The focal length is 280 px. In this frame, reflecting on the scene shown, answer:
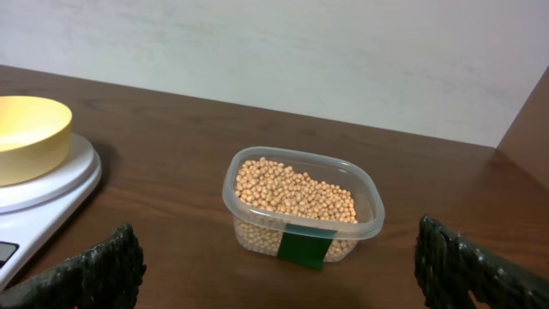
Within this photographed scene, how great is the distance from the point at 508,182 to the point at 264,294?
536 mm

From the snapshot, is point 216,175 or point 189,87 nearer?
point 216,175

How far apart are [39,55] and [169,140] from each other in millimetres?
374

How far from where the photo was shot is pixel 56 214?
0.265m

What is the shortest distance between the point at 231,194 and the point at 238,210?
0.77 inches

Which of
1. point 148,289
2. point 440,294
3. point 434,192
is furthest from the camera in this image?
point 434,192

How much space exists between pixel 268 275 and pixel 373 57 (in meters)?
0.471

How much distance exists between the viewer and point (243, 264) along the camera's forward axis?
0.278 metres

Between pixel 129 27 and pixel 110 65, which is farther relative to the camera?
pixel 110 65

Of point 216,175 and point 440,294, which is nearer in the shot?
point 440,294

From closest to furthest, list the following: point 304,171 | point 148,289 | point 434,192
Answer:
point 148,289
point 304,171
point 434,192

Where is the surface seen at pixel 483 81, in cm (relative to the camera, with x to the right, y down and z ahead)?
(44.7, -15.0, 58.1)

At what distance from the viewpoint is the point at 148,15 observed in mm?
521

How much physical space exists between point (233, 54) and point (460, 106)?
504mm

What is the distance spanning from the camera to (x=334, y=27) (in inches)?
20.91

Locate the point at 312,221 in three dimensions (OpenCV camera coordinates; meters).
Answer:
(0.036, 0.060, 0.245)

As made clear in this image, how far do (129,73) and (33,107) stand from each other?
29.3cm

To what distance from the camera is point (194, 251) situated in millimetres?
281

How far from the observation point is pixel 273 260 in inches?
11.34

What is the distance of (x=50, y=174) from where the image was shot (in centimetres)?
27.9

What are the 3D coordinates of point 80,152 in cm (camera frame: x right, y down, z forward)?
(-22.3, -0.1, 32.2)

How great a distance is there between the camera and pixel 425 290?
0.297ft

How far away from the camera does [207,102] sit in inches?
23.35
